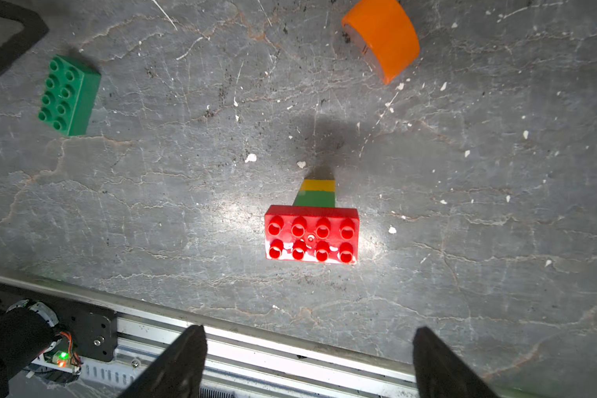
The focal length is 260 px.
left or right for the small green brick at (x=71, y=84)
Should be left.
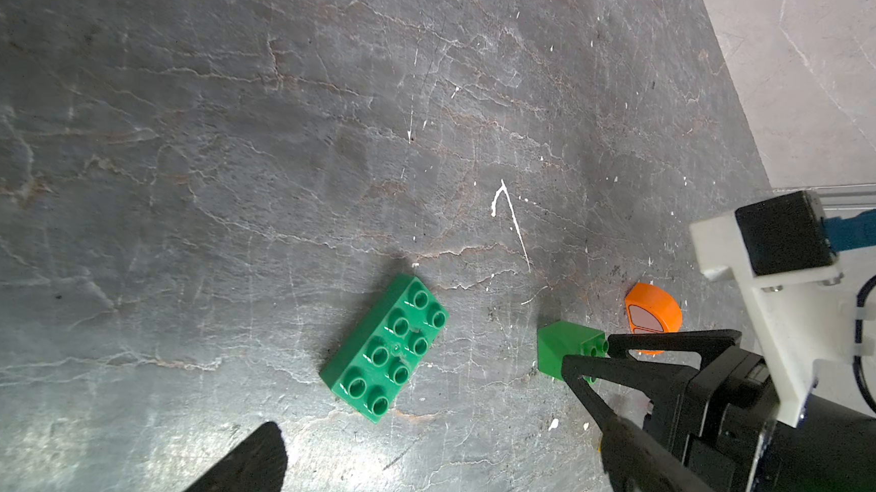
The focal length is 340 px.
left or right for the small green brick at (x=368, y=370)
Should be left.
